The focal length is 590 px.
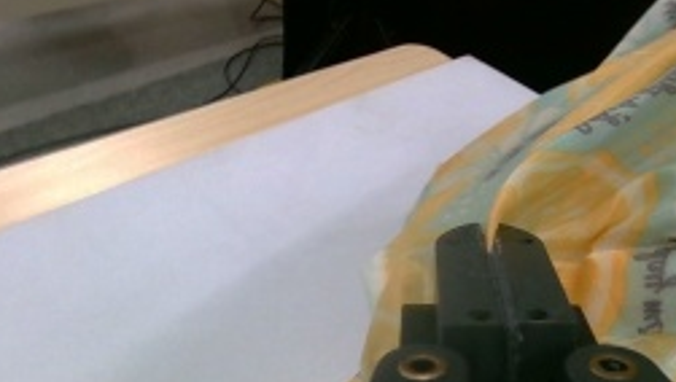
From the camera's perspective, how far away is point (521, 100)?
443 mm

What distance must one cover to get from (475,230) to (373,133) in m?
0.278

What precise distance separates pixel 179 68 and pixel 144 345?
155.2cm

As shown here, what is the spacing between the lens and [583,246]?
0.130 meters

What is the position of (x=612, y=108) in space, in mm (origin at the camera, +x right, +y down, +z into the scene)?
(60, -18, 122)

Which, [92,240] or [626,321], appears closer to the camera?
[626,321]

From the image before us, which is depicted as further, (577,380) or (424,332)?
(424,332)

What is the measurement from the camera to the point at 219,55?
179.7 centimetres

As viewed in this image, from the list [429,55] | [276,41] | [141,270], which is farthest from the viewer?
[276,41]

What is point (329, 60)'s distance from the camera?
1.430 meters

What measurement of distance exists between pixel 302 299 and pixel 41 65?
1.589 metres

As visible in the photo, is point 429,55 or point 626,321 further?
point 429,55

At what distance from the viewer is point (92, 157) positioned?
377 millimetres

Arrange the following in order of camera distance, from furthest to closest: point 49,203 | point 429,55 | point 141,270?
point 429,55
point 49,203
point 141,270

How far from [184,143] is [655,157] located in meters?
0.312

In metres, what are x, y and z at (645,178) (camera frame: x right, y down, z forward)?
(0.071, -0.003, 0.127)

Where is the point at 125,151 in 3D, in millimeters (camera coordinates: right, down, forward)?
(-127, -23, 381)

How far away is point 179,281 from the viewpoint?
0.937 feet

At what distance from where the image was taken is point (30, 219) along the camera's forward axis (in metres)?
0.311

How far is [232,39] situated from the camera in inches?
73.85

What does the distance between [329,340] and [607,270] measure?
16.1 cm

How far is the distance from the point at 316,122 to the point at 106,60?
1.463 metres

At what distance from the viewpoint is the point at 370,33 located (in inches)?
56.08
